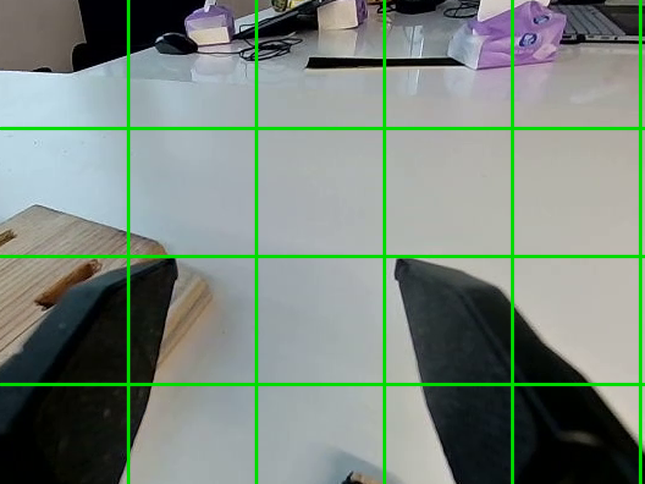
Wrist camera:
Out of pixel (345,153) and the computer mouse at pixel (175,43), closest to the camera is pixel (345,153).
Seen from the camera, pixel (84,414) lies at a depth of 6.0 centimeters.
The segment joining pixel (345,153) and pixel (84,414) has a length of 33.2 centimeters.
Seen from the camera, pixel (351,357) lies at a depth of 18.2 centimeters.
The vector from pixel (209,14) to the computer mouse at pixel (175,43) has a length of 10.6 centimeters.
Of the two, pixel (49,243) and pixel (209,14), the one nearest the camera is pixel (49,243).
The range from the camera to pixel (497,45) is 54.5 centimeters.
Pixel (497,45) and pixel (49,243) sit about 59.4 centimeters from each other.
